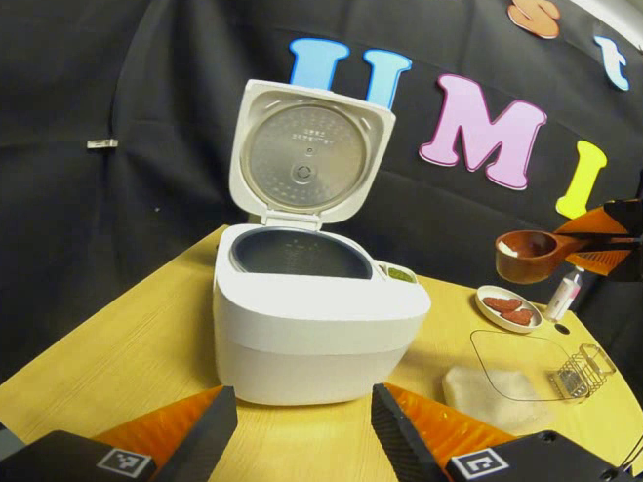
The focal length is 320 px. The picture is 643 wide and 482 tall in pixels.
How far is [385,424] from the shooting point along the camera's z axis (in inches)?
4.59

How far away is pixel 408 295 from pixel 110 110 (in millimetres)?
916

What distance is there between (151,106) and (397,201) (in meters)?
0.767

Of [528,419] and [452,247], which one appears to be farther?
[452,247]

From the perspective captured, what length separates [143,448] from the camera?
0.073 metres

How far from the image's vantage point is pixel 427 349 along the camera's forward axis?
501 millimetres

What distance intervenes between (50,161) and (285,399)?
0.796 m

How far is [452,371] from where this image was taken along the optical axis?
42.8cm

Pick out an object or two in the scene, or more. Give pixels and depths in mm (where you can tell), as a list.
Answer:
- rice cooker [309, 321]: 255 mm
- wooden spoon [533, 255]
- dark inner pot [299, 254]: 523 mm

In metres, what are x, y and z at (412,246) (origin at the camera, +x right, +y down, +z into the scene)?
(0.261, 0.017, 0.868)

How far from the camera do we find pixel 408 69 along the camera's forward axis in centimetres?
69.6

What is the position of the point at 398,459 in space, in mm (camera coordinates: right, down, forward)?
(33, 99, 94)

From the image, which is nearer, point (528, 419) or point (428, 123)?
point (528, 419)

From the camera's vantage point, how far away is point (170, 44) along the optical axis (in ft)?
2.180

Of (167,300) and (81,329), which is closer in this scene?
(81,329)

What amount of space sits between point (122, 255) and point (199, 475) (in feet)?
3.143

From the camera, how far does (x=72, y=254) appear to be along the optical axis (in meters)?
0.680

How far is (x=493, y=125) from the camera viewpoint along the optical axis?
71.6 cm
